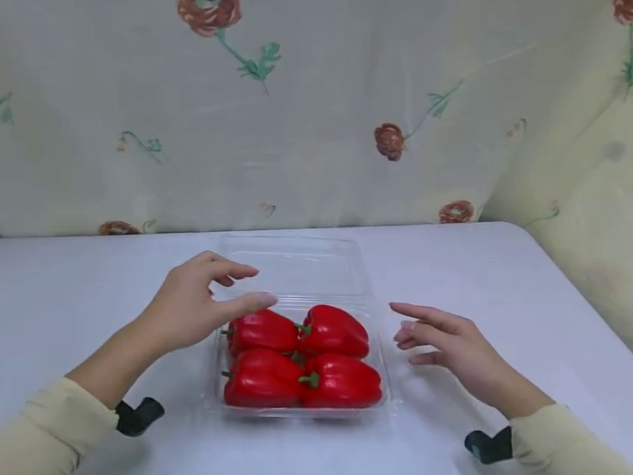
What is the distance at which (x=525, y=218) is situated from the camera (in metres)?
0.908

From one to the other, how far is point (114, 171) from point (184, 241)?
163 millimetres

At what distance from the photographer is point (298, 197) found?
0.777 meters

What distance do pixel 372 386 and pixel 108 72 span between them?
0.524m

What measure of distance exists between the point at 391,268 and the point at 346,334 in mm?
182

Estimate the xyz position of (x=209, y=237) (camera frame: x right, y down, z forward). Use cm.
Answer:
(-17.4, 0.1, 73.7)

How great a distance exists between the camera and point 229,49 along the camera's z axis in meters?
0.551

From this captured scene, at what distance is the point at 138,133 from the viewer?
61.6 cm

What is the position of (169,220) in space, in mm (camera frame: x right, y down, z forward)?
(-248, -32, 754)

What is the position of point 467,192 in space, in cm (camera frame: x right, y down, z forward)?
(26.0, -8.7, 82.9)

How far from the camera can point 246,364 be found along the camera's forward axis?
0.518 m

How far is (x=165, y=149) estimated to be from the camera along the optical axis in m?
0.649

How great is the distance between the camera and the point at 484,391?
501 mm

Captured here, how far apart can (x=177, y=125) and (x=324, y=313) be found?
1.140ft

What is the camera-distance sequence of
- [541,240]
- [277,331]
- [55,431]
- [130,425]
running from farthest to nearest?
[541,240] > [277,331] > [130,425] > [55,431]

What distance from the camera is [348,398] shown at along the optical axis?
0.523 metres

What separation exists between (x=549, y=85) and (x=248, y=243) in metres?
0.520

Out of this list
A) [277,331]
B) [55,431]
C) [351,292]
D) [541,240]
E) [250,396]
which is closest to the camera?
[55,431]

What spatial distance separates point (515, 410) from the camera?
47.1cm

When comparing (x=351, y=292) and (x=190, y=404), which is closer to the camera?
(x=190, y=404)

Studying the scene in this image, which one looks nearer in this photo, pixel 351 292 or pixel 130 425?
pixel 130 425

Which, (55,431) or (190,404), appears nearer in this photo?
(55,431)

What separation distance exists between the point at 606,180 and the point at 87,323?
2.625 feet
